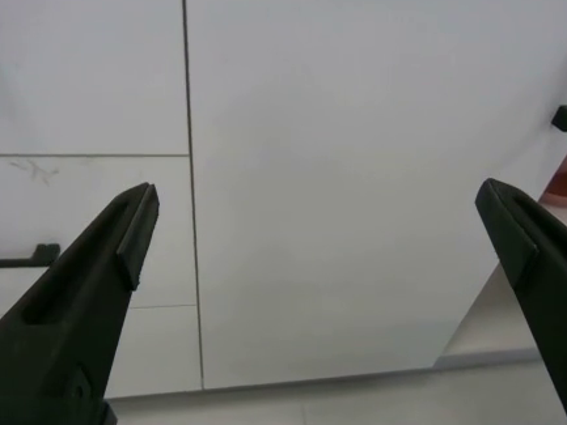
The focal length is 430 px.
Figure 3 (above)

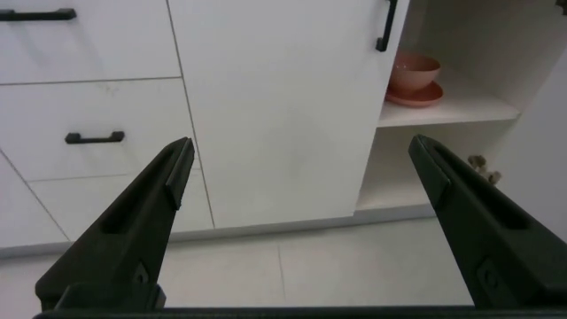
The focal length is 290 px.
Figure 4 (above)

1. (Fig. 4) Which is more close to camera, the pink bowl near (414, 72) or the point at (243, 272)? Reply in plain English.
Comparing the pink bowl near (414, 72) with the point at (243, 272), the nearer to the camera is the pink bowl near (414, 72).
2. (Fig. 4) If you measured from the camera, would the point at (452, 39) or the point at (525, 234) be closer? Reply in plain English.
Of the point at (452, 39) and the point at (525, 234), the camera is closer to the point at (525, 234).
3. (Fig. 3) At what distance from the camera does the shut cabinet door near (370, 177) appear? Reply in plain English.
The distance between the lens and the shut cabinet door near (370, 177) is 429 mm.
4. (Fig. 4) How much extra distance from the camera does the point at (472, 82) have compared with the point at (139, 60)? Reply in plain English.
How much farther the point at (472, 82) is than the point at (139, 60) from the camera: 332 mm.
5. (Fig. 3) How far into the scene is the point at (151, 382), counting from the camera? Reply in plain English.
The point at (151, 382) is at a depth of 615 mm.
